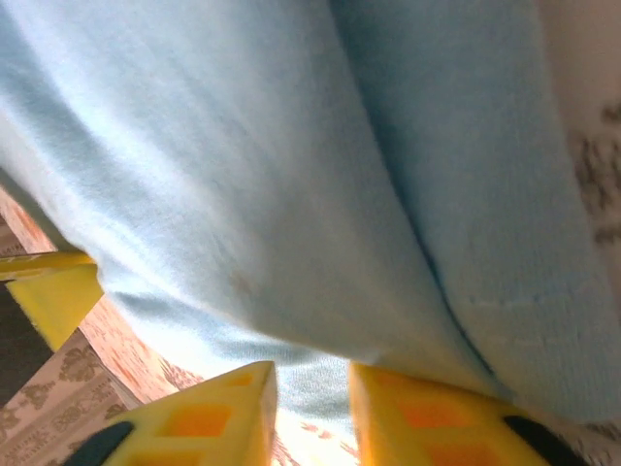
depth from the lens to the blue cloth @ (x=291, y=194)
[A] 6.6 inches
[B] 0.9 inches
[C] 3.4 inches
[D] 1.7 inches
C

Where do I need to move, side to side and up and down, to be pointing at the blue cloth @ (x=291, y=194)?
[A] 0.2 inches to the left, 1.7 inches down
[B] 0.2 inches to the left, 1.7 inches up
B

